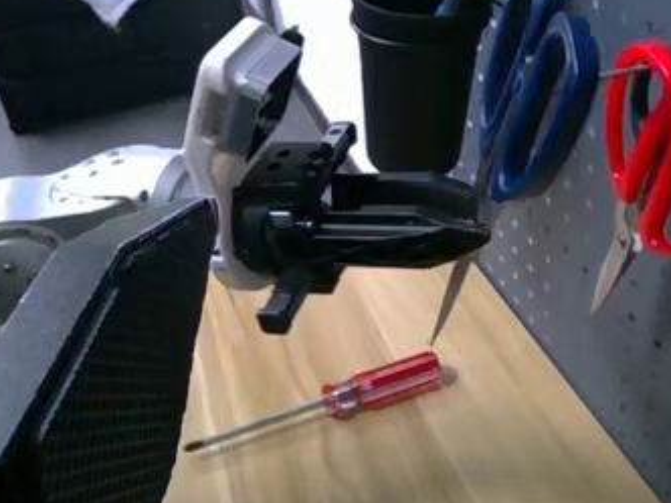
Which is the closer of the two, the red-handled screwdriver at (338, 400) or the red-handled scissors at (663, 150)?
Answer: red-handled scissors
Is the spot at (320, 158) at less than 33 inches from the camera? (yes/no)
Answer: Yes
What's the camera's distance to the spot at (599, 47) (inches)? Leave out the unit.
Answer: 14.7
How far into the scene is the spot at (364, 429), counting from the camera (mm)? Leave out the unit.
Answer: 541
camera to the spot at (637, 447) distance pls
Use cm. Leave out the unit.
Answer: 47.2
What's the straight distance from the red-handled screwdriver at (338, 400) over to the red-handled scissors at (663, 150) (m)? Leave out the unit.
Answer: 0.307
